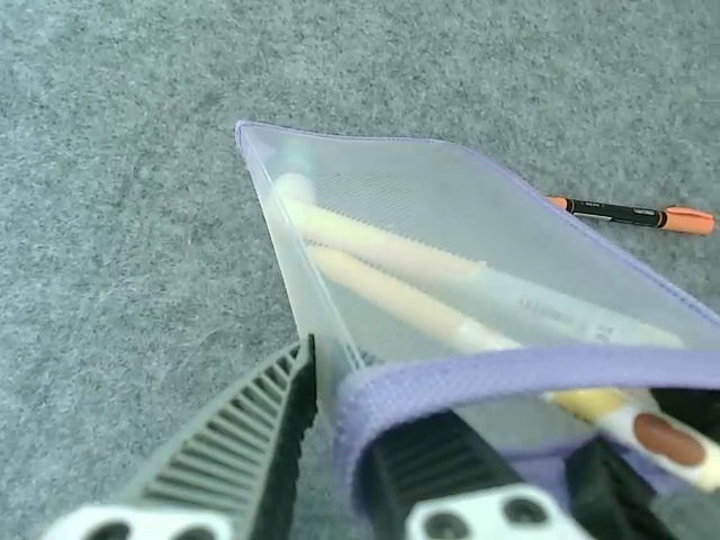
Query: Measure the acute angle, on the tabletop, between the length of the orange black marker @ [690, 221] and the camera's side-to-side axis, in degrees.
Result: 5 degrees
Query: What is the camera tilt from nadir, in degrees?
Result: 17 degrees
